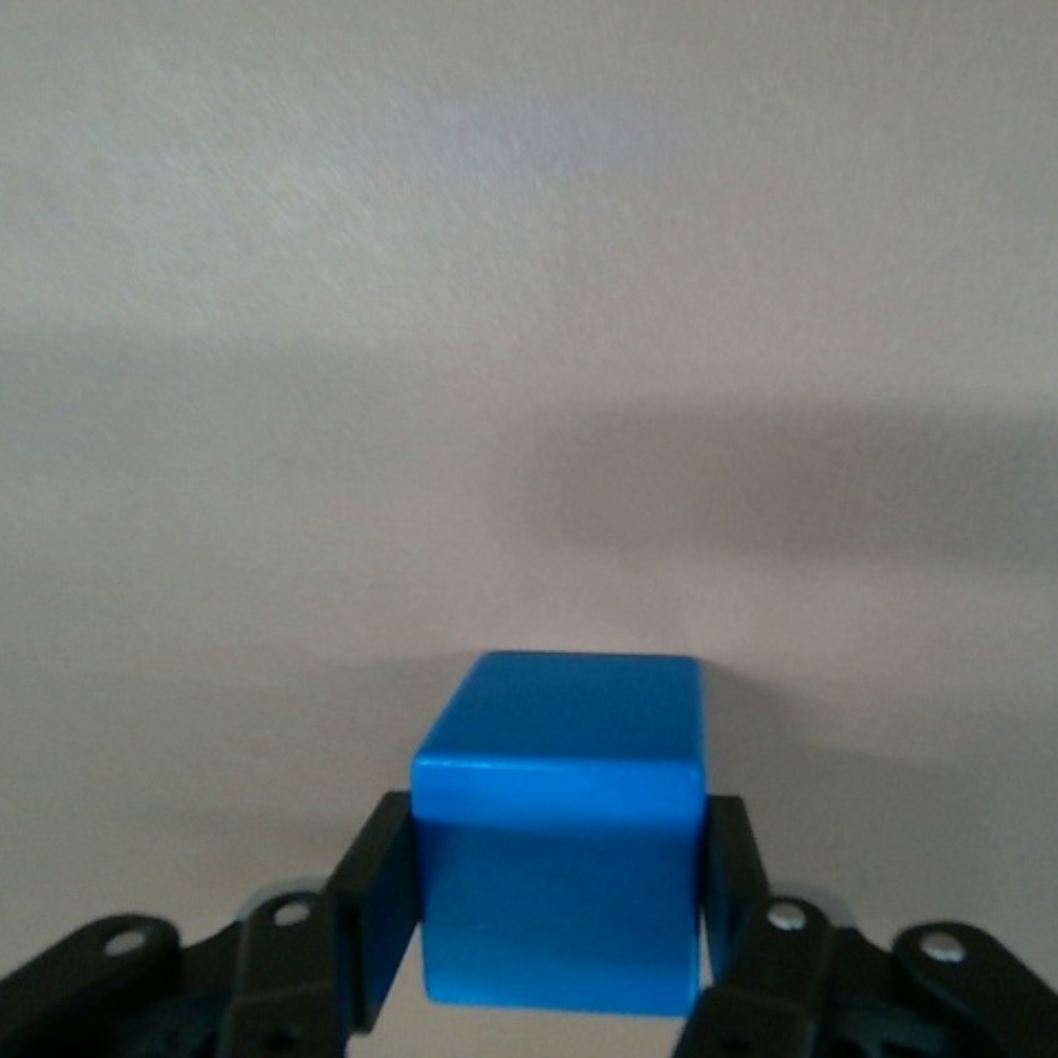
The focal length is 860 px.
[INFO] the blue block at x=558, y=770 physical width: 47 millimetres.
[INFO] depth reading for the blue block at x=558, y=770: 140 millimetres.
